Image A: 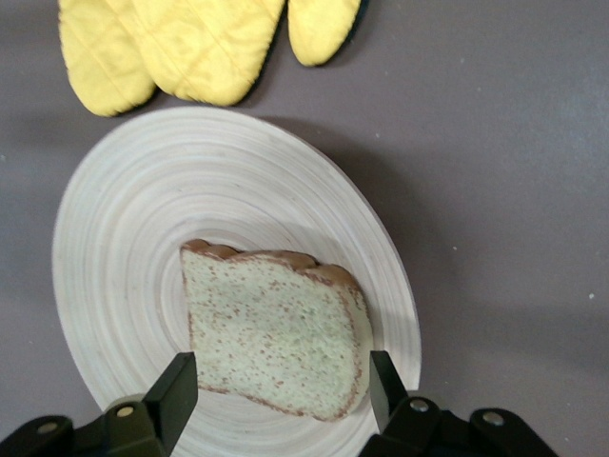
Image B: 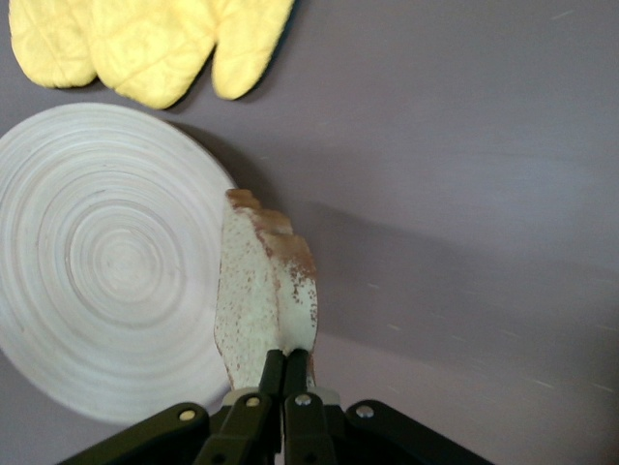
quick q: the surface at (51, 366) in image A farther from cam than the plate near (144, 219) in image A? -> Yes.
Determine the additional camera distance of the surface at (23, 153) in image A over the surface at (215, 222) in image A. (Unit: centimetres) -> That's about 9.2 cm.
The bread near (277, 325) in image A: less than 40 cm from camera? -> Yes.
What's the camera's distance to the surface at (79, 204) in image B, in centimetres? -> 34.8 cm, roughly.
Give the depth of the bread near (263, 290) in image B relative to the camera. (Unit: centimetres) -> About 15.4 cm.
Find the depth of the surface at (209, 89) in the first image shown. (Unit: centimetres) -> Its depth is about 24.7 cm.
